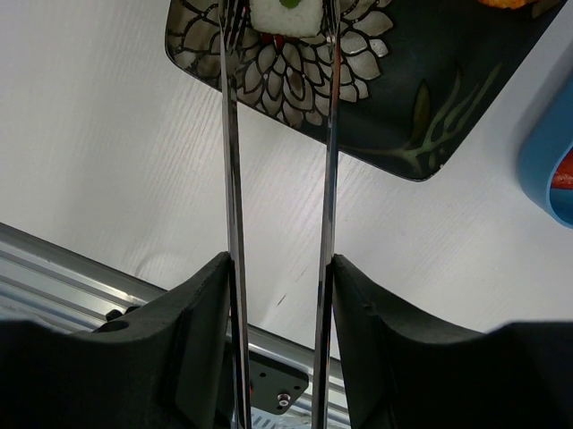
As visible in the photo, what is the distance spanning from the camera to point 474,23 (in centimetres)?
20.1

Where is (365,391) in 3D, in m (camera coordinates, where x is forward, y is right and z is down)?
(0.088, 0.020, 0.045)

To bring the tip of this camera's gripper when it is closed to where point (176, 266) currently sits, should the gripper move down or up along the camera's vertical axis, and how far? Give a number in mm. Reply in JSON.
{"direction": "down", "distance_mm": 24}

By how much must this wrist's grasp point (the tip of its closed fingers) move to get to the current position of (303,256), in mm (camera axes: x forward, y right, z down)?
(149, 15, 14)

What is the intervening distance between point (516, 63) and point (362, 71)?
8.8cm

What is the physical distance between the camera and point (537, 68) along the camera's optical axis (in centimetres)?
22.3

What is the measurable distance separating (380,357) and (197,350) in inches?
1.75

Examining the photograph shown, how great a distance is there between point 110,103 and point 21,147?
84 mm

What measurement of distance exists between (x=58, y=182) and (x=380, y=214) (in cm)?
25.7

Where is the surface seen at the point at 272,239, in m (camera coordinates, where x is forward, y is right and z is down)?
(0.292, -0.013, 0.018)

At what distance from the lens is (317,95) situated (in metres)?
0.224

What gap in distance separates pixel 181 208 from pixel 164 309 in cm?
20.7

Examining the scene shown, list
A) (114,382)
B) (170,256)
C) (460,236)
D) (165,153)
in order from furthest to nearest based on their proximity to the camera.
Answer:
(170,256)
(460,236)
(165,153)
(114,382)

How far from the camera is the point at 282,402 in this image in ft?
1.253

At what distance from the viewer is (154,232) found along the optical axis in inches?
11.56

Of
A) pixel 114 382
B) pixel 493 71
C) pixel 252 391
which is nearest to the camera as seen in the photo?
pixel 114 382

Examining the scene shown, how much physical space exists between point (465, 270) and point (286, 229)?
159 millimetres

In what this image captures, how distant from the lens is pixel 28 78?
23.9 cm

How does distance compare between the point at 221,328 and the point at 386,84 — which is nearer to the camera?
the point at 221,328

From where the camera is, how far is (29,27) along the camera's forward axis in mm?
224

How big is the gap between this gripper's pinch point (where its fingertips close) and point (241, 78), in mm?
126

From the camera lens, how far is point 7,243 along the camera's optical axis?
303mm

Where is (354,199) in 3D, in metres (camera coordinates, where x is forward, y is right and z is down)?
(0.272, 0.051, -0.014)

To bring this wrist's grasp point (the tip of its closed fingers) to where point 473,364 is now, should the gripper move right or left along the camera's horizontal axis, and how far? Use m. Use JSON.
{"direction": "right", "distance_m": 0.026}

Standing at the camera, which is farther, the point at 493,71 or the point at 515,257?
the point at 515,257

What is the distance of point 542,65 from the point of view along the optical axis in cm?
22.2

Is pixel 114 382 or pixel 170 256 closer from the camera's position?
pixel 114 382
